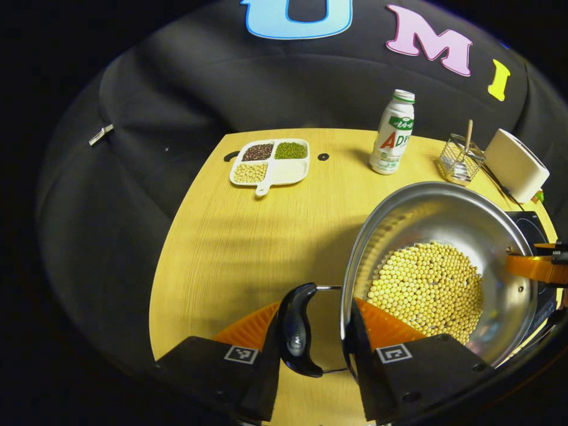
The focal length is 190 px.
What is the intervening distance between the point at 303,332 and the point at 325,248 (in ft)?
0.597

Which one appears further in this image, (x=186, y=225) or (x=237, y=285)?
(x=186, y=225)

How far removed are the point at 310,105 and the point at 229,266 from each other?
1.685 ft

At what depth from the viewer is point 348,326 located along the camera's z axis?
0.091 metres

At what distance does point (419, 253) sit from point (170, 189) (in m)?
0.744

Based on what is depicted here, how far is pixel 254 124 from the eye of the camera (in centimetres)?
51.9

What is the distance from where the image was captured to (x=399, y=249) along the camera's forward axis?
188 millimetres

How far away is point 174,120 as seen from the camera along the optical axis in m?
0.455

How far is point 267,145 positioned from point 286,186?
0.145 meters

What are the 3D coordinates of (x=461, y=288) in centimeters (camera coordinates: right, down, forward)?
(21.9, 11.1, 14.0)

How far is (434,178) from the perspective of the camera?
13.01 inches

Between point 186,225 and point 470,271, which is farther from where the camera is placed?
point 186,225

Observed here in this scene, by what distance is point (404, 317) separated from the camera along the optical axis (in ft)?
0.459

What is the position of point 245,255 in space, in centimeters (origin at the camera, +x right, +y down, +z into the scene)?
(-5.9, 7.0, 27.1)

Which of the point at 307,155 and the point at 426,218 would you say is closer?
the point at 426,218

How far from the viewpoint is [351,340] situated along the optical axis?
79mm

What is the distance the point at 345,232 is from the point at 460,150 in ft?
1.116

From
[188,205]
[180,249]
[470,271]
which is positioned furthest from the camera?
[188,205]

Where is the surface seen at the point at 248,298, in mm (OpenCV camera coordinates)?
(-51, 128, 228)

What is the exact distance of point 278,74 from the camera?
15.04 inches

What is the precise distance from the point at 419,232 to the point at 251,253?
0.765ft

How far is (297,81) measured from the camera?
406 mm

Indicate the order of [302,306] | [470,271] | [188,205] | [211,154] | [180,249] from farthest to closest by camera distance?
1. [211,154]
2. [188,205]
3. [180,249]
4. [470,271]
5. [302,306]
